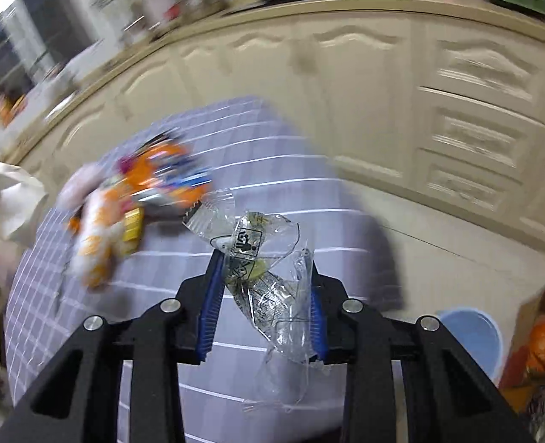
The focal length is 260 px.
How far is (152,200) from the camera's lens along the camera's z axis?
228 millimetres

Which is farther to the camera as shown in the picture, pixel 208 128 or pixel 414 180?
pixel 414 180

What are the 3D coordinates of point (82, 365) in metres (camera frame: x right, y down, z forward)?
(-0.050, 0.041, 0.049)

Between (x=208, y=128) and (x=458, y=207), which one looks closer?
(x=208, y=128)

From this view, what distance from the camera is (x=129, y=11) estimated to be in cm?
119.0

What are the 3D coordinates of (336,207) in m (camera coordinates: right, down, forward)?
(0.054, -0.011, 0.218)

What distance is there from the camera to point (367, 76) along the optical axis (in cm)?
67.0

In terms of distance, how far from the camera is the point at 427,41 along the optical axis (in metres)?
0.46

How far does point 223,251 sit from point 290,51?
0.87 meters

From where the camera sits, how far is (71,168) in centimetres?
98.1

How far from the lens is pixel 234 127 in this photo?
342 mm

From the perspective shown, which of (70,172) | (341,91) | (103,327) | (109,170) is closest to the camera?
(103,327)

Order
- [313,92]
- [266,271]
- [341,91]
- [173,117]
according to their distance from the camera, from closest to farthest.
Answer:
[266,271]
[173,117]
[341,91]
[313,92]

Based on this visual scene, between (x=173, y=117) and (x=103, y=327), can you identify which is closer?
(x=103, y=327)

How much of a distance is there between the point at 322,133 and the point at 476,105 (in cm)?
62.2

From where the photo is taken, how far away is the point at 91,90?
35.68 inches

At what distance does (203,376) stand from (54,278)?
0.28 metres

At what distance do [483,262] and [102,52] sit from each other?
240.2cm

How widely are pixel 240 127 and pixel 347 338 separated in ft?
1.04

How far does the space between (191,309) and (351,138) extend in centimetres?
97.4

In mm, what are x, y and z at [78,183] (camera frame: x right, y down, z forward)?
(-273, -46, 293)

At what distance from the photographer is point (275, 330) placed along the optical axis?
99 millimetres

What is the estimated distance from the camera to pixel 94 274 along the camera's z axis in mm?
224
